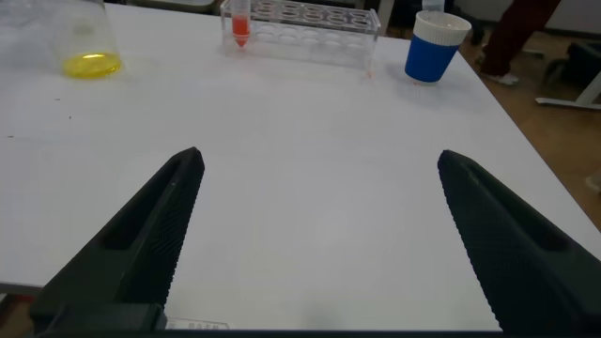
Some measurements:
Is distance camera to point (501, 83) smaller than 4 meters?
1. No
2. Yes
2. Yes
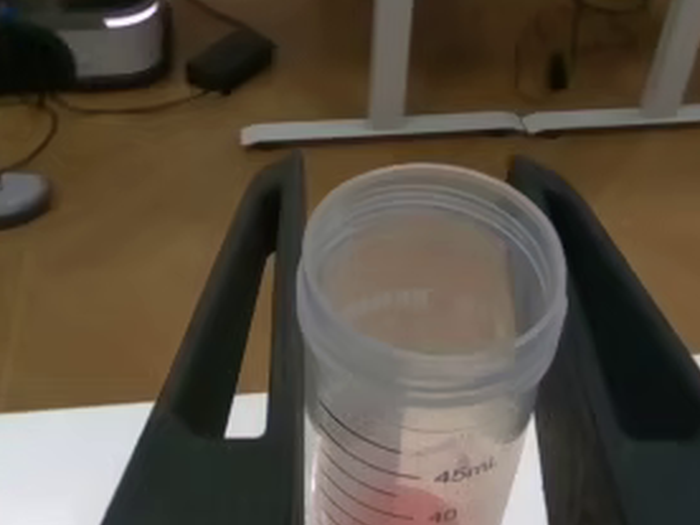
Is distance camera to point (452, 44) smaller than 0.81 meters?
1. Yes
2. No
2. No
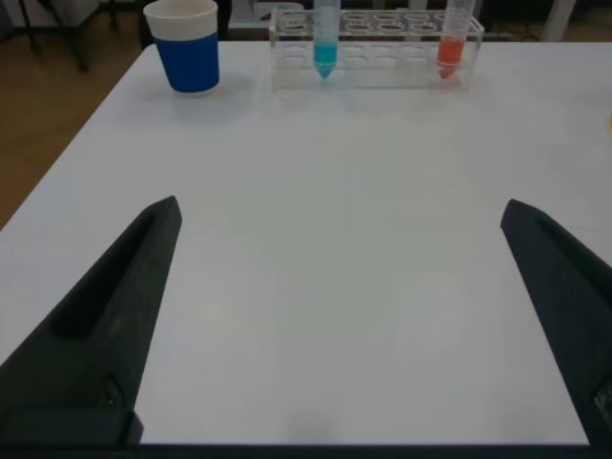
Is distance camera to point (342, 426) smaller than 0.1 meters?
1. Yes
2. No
2. No
